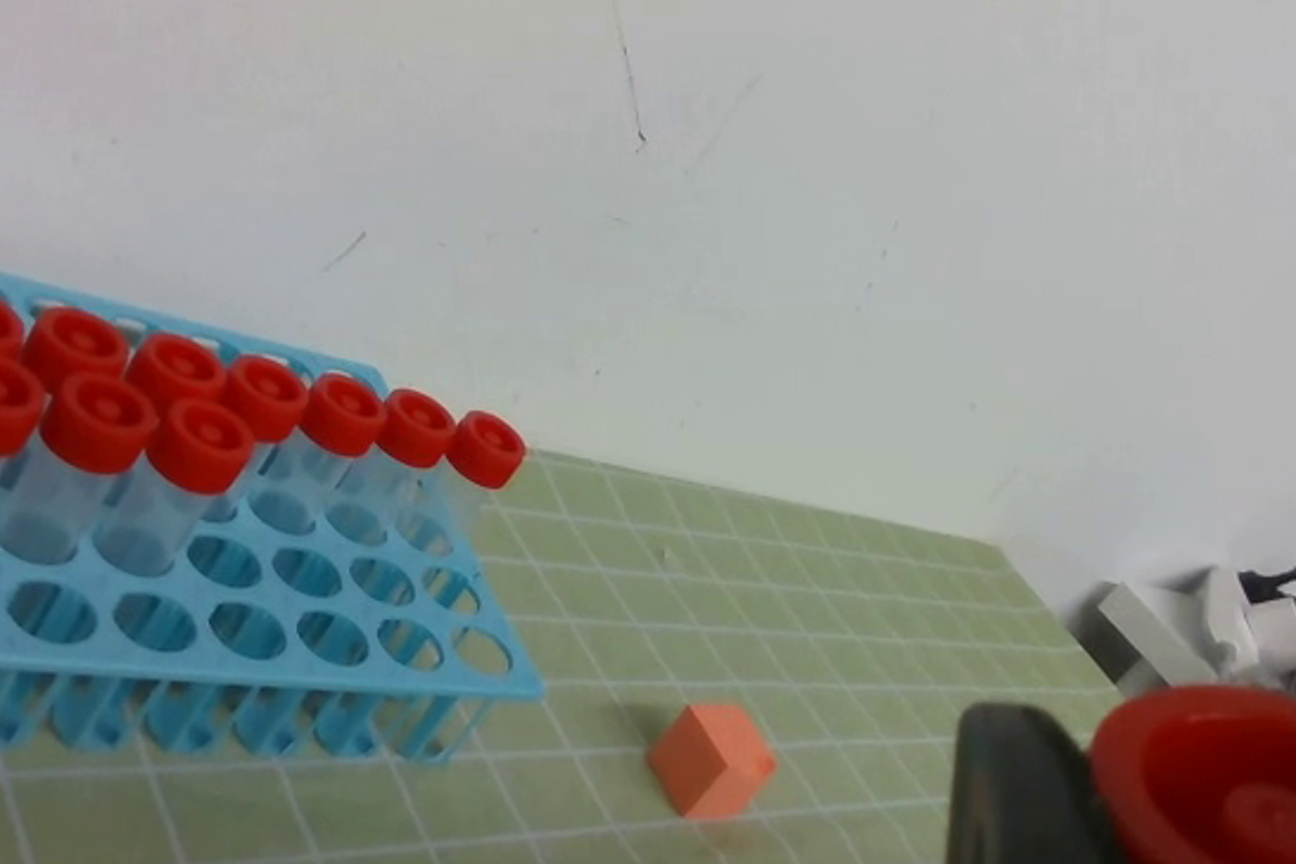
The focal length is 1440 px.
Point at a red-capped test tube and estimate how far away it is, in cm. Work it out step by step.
Pixel: (98, 423)
Edge pixels: (23, 559), (121, 383)
Span in the image = sqrt((121 - 23)^2 + (559 - 383)^2) = 201 px
Physical span ≈ 6.9 cm
Distance = focal length * physical span / span in the image = 1440 * 6.9 / 201 = 49.4 cm
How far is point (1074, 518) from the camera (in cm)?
123.7
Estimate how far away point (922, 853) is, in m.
0.78
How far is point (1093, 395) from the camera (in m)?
1.11
